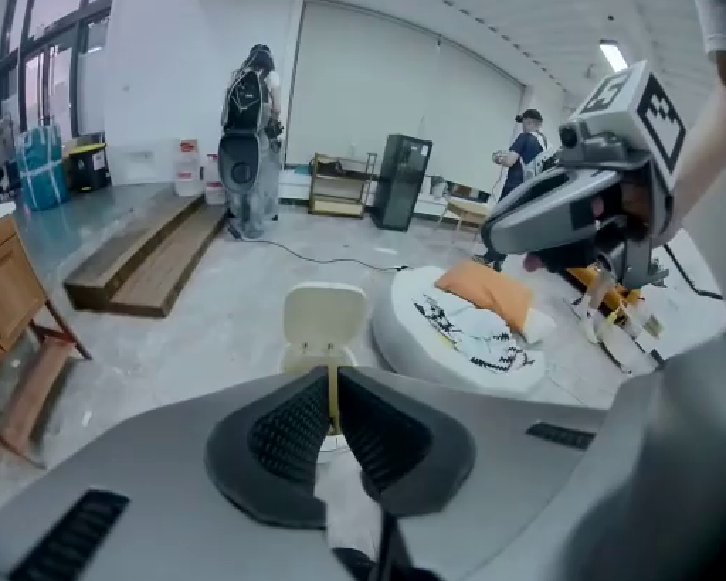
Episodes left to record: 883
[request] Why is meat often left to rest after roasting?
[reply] Resting lets the juices settle back through the meat, so less runs out when it is carved.
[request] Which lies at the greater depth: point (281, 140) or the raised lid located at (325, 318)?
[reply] point (281, 140)
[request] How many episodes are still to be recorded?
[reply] 883 episodes
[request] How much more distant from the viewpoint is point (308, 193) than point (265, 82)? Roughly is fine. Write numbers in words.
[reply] one hundred forty-five centimetres
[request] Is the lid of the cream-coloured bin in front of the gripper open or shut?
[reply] It's open.
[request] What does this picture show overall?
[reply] A wide-angle view from a gripper shows a bright room with two people in the background, wooden steps, a shelf, a dark cabinet and a round white cushioned seat with an orange pillow on it.
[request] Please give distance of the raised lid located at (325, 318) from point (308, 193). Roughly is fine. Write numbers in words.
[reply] two hundred thirty-seven centimetres
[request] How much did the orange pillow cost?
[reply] The photo doesn't show what the pillow cost, so I can't tell.
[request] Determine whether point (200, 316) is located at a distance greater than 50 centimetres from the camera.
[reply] yes
